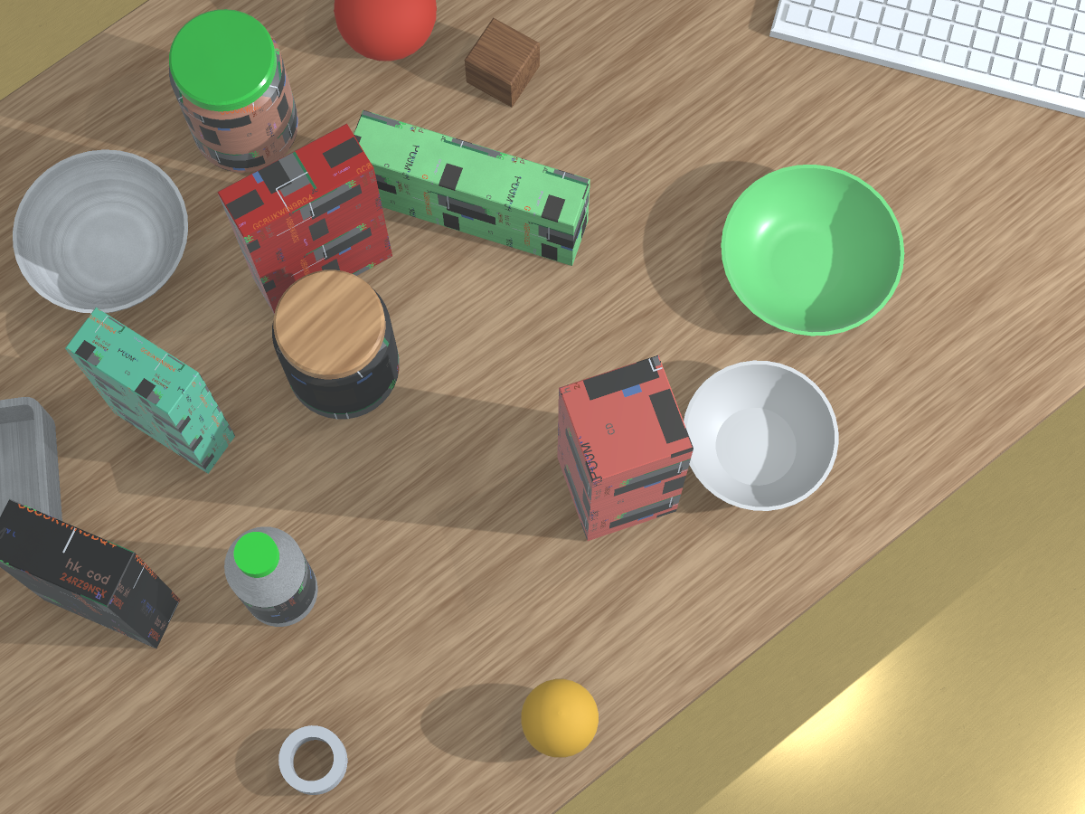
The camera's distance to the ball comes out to 1.4 m.
